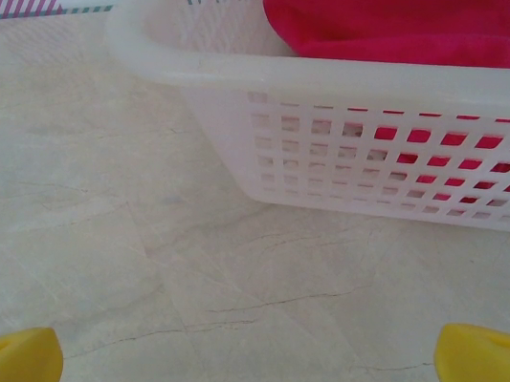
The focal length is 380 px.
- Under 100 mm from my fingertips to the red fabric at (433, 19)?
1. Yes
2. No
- 2.
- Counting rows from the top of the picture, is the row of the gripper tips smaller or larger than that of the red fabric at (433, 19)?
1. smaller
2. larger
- 2.
